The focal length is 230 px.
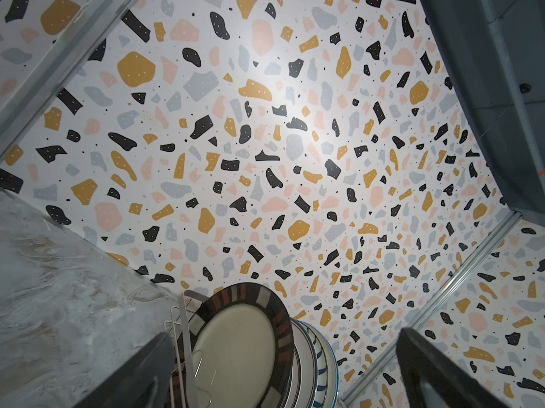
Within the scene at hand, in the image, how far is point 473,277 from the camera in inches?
32.01

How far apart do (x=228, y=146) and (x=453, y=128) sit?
27.41 inches

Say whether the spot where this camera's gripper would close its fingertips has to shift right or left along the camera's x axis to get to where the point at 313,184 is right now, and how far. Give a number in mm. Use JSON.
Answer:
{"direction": "right", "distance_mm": 112}

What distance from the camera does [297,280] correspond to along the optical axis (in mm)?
697

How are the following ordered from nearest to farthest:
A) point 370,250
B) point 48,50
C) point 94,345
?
1. point 94,345
2. point 48,50
3. point 370,250

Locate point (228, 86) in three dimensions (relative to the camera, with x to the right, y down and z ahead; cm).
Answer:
(-9.7, -24.4, 53.0)

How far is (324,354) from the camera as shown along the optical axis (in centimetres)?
44.1

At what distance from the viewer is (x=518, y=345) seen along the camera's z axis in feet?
2.085

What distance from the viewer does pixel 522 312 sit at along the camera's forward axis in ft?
2.208

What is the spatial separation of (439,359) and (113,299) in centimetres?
53.2

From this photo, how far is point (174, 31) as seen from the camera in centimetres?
48.4

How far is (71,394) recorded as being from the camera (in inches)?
11.26

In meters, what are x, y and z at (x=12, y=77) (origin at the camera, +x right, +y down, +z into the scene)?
(-0.421, -0.192, 0.408)

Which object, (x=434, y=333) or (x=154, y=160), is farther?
(x=434, y=333)

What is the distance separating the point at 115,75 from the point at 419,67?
0.737m

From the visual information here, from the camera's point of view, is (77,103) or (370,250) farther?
(370,250)

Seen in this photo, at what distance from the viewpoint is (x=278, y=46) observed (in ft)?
1.753

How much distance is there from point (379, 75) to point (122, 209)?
2.334 ft

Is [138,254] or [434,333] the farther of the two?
[434,333]

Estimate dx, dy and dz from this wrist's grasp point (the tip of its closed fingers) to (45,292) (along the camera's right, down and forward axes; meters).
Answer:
(-0.352, 0.072, 0.273)

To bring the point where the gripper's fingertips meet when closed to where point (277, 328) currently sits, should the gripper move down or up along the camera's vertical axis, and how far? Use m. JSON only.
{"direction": "down", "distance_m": 0.123}

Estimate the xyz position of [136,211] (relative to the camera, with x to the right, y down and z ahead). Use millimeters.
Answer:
(-313, 18, 547)

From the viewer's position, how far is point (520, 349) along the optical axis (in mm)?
629

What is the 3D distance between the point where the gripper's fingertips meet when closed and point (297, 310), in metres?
0.691

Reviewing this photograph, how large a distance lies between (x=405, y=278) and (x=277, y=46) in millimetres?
797

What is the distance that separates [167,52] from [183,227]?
0.354 m

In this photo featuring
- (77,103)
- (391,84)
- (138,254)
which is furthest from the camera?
(391,84)
